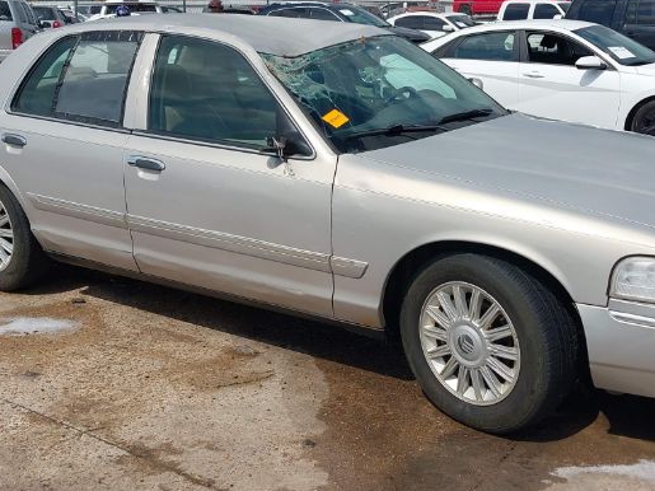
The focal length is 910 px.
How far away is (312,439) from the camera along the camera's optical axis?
149 inches

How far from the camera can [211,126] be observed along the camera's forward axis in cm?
439

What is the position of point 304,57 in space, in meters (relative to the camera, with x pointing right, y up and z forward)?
(-0.11, 0.92, 4.46)

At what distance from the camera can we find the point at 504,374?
3610 mm

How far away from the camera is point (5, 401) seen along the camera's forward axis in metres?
4.17

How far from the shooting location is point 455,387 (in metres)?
3.79

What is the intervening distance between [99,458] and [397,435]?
1194 mm

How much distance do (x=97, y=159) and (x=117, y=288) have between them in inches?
47.6

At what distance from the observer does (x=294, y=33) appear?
4.71 meters

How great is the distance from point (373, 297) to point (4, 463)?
161 centimetres

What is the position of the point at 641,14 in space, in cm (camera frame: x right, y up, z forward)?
(473, 348, 1354)

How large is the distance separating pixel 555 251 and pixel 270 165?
4.46 ft

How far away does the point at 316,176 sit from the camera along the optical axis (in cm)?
394

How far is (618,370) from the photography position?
3.39m

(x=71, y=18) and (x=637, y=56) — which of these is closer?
(x=637, y=56)

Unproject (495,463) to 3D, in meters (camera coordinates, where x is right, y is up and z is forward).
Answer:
(0.65, -0.84, 3.54)

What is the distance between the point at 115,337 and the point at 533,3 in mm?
18607

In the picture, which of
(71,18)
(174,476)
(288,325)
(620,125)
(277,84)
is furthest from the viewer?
(71,18)

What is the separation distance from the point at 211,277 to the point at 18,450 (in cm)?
118

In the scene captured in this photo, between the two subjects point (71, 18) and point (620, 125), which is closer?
point (620, 125)

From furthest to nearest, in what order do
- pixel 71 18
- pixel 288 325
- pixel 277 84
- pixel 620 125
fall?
pixel 71 18 > pixel 620 125 > pixel 288 325 > pixel 277 84

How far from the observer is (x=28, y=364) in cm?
456
